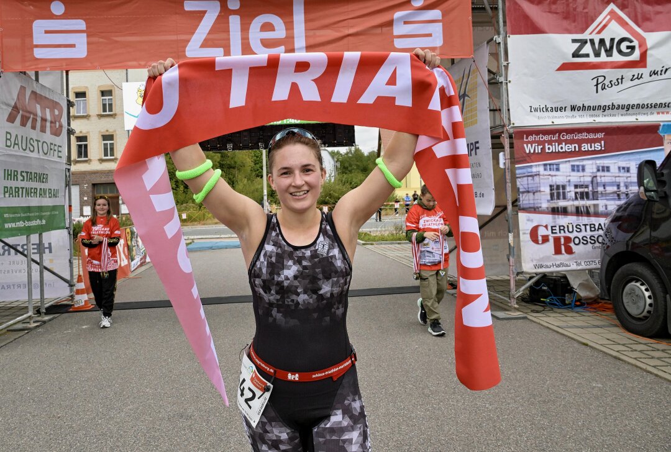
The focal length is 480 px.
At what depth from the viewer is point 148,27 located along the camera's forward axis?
6832mm

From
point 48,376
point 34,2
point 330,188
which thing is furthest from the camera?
point 330,188

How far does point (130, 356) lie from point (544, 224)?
20.4ft

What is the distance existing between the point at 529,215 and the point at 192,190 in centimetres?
665

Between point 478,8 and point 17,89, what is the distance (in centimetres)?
804

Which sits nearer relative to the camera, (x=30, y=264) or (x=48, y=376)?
(x=48, y=376)

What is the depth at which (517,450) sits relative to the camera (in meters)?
3.39

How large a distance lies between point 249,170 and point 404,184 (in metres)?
26.8

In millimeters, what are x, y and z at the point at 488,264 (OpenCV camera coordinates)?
(3070, 782, 9750)

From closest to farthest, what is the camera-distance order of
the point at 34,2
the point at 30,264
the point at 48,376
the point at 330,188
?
the point at 48,376 < the point at 34,2 < the point at 30,264 < the point at 330,188

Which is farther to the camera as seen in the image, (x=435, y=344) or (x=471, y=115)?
(x=471, y=115)

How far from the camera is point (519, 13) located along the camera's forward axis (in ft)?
24.4

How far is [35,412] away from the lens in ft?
14.0

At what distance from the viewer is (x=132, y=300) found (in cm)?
957

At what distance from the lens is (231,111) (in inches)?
86.4

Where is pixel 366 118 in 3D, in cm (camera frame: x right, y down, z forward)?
(15, -51, 229)

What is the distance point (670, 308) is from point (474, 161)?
377cm

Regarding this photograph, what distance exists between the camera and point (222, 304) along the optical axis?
29.0 feet

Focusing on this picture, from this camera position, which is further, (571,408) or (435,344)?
(435,344)

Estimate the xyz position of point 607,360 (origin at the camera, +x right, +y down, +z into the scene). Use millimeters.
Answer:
(2966, 1464, 5273)

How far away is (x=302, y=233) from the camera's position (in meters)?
2.04

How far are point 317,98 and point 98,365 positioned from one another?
4736 millimetres

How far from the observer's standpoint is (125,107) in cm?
2011
